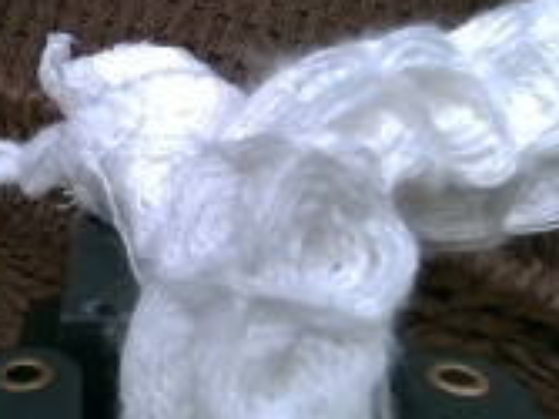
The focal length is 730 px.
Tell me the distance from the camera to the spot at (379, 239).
74 millimeters

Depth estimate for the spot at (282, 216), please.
72 millimeters

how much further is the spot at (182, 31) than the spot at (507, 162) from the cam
230 millimeters

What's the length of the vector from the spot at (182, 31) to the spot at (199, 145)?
245 millimeters

